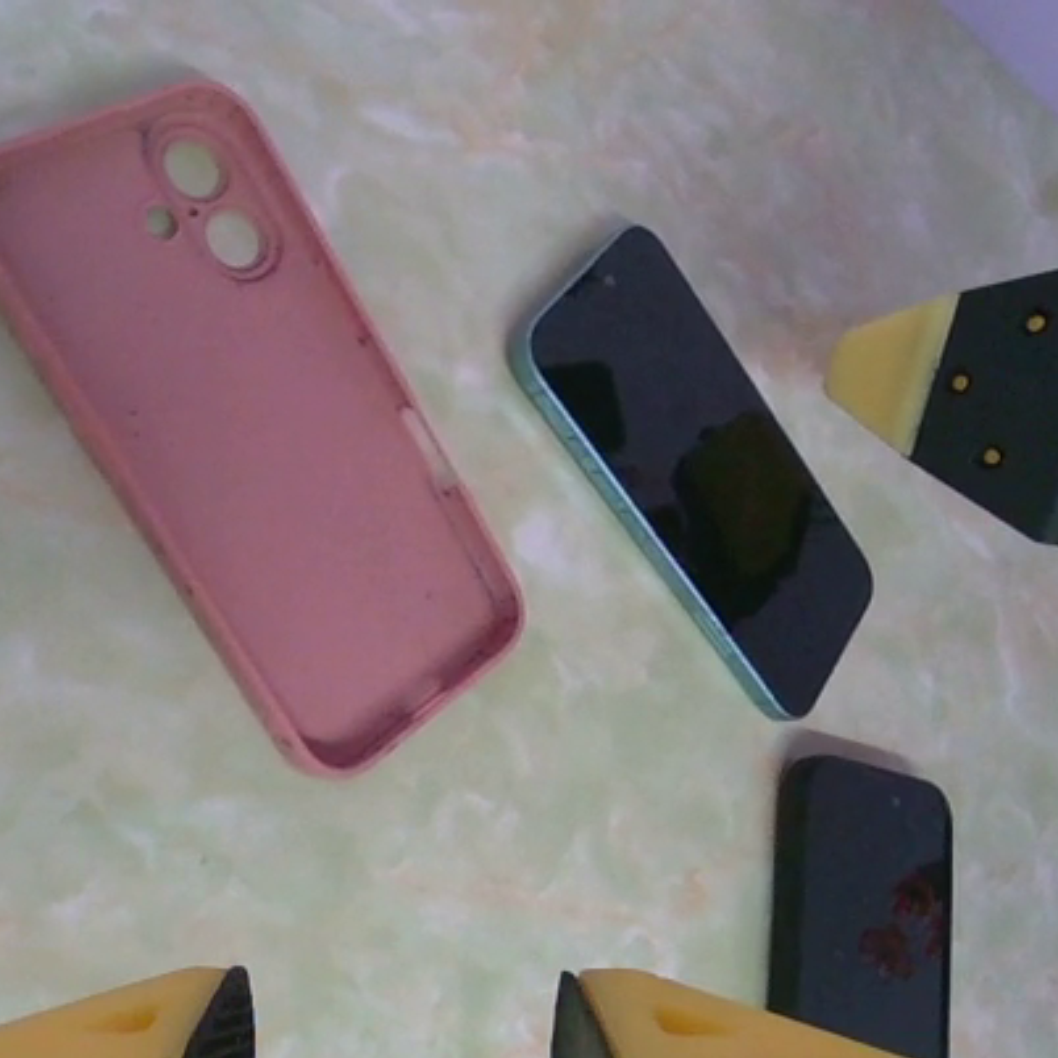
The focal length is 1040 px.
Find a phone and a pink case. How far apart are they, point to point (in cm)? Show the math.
Phone: pixel (625, 367), depth ≈ 29.1 cm
Pink case: pixel (240, 401), depth ≈ 23.5 cm
Offset across the image ≈ 10.2 cm
Depth offset = 29.1 - 23.5 = 5.6 cm
Total distance = sqrt(offset across the image^2 + depth offset^2) = sqrt(10.2^2 + 5.6^2) = 11.6 cm
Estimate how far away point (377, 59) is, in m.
0.273
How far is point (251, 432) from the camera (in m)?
0.235
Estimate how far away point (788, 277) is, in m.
0.355
